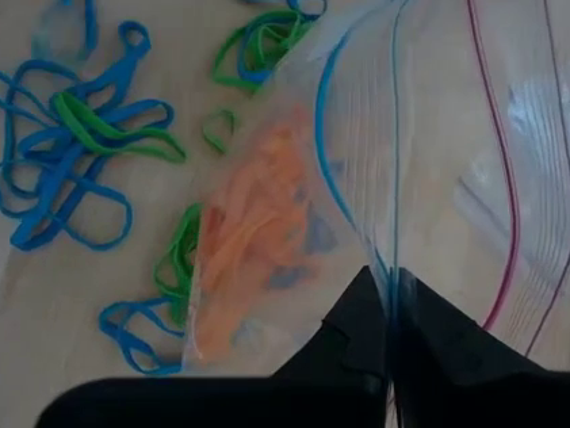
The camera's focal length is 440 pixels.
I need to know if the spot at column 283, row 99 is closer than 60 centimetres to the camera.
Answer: yes
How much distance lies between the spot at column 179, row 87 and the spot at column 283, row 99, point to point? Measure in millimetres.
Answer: 66 millimetres
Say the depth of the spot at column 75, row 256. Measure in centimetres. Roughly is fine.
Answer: 26 centimetres
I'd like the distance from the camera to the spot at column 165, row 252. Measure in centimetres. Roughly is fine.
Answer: 27 centimetres
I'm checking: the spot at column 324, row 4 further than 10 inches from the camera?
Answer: yes
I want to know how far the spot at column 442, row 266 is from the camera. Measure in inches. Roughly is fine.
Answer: 14 inches
